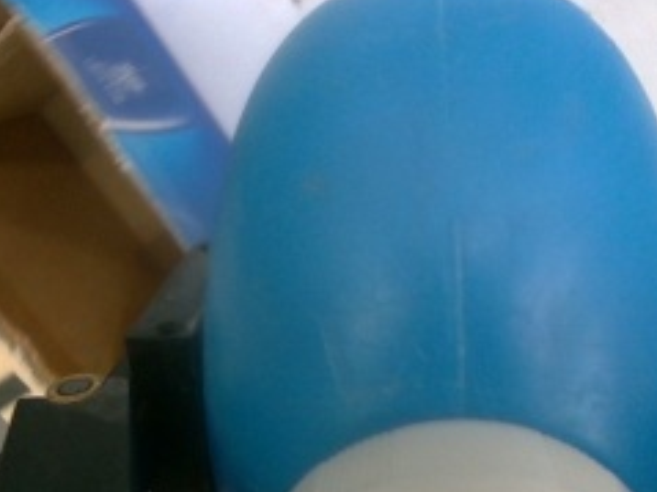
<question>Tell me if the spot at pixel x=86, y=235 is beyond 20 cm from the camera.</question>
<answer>yes</answer>
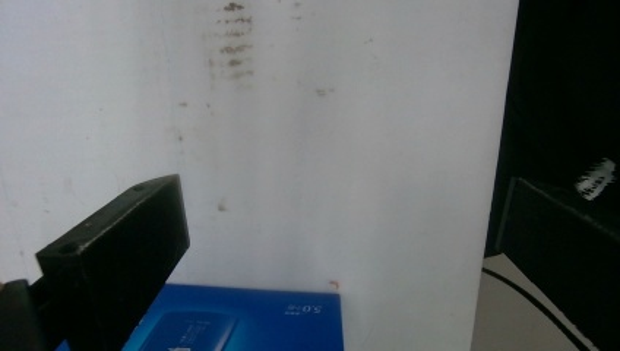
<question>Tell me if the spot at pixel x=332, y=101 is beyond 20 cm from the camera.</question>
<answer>yes</answer>
